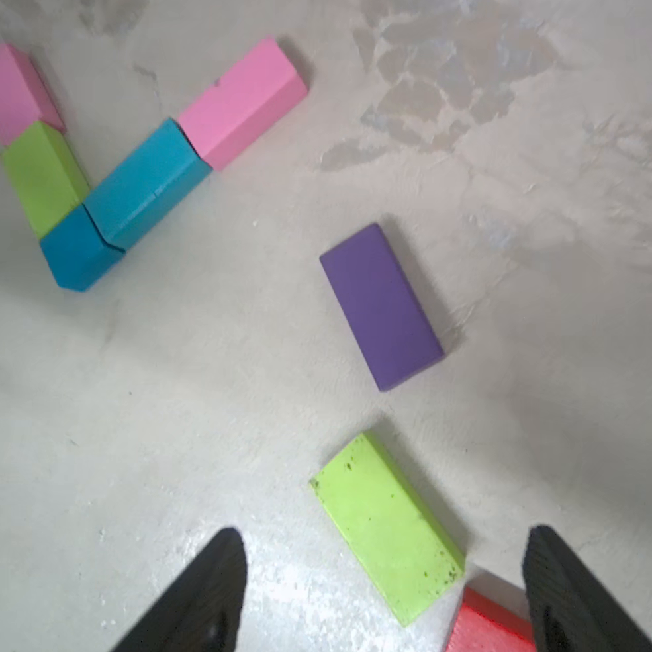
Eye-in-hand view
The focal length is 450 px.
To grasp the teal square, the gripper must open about three centimetres.
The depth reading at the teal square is twenty-two centimetres.
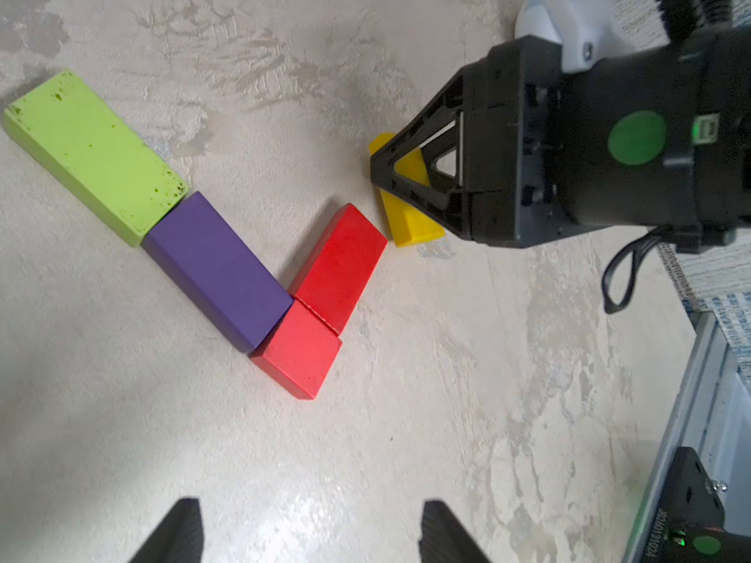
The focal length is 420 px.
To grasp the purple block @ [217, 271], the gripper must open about three centimetres.
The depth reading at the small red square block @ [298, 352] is eighteen centimetres.
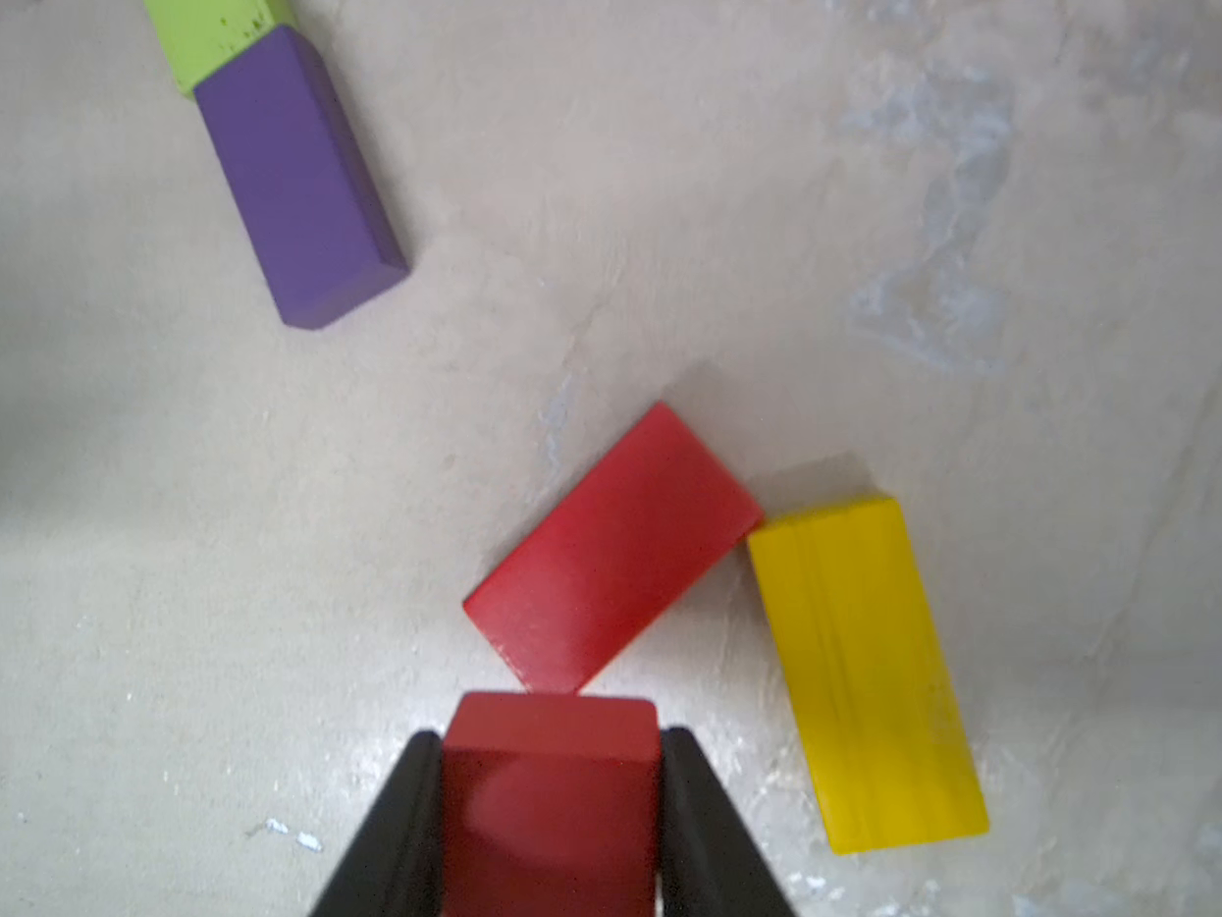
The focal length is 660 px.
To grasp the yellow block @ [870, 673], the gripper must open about three centimetres.
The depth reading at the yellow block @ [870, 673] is thirteen centimetres.
